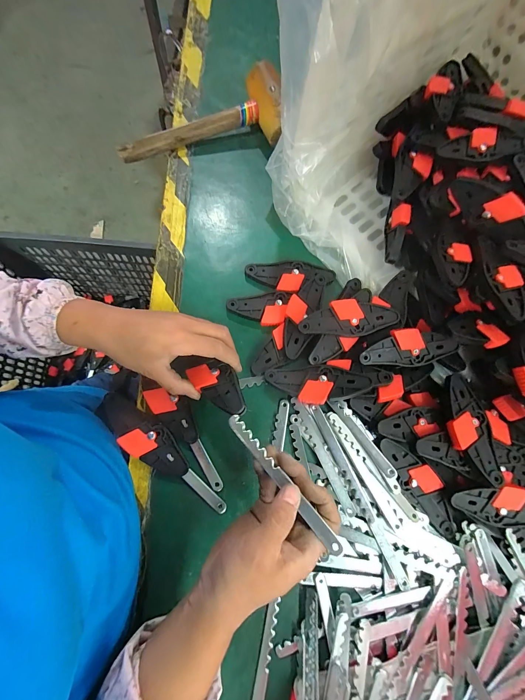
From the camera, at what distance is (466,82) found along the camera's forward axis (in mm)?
395

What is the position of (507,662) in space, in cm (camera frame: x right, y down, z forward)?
(24.5, 31.2, 28.6)

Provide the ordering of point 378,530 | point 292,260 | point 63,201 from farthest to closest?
point 63,201 → point 292,260 → point 378,530

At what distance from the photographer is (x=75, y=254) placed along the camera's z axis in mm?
798

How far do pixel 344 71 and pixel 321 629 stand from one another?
0.574 meters

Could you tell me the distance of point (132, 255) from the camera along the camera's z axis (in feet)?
2.619

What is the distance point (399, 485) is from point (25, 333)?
42.0 cm

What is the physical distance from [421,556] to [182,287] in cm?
43.8

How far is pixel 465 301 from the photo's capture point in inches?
13.93

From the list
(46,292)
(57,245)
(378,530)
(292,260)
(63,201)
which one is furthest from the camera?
(63,201)

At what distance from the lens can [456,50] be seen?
1.331 feet

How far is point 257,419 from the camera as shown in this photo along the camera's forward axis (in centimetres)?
36.3

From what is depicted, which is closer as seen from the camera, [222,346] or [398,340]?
[222,346]

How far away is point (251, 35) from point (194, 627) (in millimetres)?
882

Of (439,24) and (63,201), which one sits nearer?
(439,24)

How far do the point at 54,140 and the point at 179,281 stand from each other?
5.479 feet

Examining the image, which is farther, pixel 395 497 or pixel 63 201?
pixel 63 201

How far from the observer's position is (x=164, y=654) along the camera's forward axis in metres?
0.226

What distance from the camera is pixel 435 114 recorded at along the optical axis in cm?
37.9

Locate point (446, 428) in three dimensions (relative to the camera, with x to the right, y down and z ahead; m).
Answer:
(0.219, 0.093, 0.341)

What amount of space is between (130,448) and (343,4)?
428mm

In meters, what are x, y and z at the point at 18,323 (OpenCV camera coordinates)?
(-0.224, -0.024, 0.262)

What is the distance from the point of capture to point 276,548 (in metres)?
0.229
